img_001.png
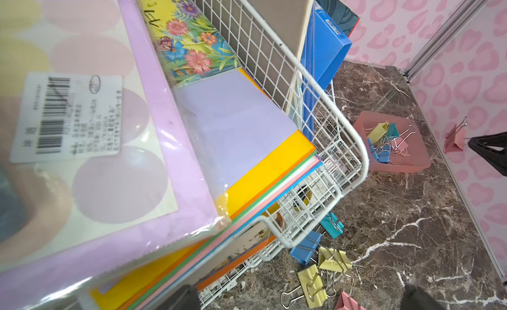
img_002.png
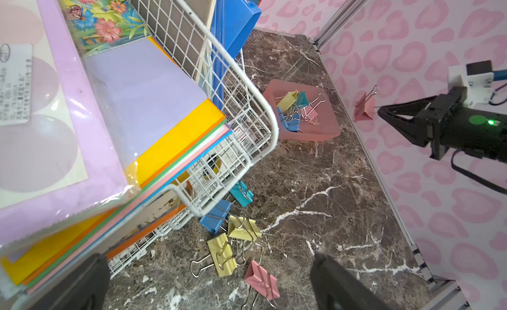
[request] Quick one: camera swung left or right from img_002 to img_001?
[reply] left
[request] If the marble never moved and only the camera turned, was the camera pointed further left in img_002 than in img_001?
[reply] no
